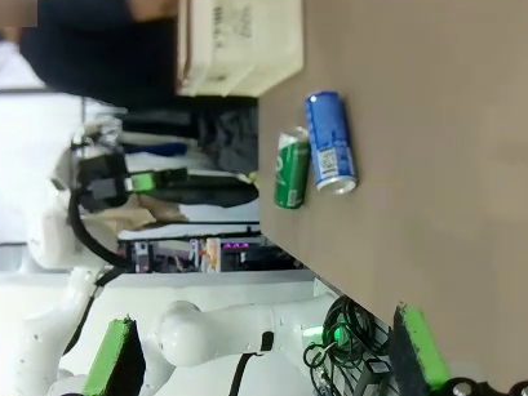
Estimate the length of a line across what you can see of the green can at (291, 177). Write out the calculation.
Physical span ≈ 14.0 cm
Edge pixels: (290, 208), (295, 128)
Span in pixels = √((295 - 290)² + (208 - 128)²) = 80 px
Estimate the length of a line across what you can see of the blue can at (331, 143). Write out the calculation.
Physical span ≈ 5.1 cm
Edge pixels: (310, 147), (348, 140)
Span in pixels = √((348 - 310)² + (147 - 140)²) = 39 px
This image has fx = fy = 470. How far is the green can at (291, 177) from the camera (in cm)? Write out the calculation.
Distance from the camera = focal length × physical span / span in pixels = 470 × 14.0 / 80 = 82.2 cm
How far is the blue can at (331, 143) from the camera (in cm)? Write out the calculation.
Distance from the camera = focal length × physical span / span in pixels = 470 × 5.1 / 39 = 61.5 cm
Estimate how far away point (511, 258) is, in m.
0.306
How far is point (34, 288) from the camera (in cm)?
166.9
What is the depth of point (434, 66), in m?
0.410
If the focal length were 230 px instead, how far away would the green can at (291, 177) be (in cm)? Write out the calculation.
Distance from the camera = focal length × physical span / span in pixels = 230 × 14.0 / 80 = 40.2 cm
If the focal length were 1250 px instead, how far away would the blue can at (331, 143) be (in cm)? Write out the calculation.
Distance from the camera = focal length × physical span / span in pixels = 1250 × 5.1 / 39 = 163.5 cm
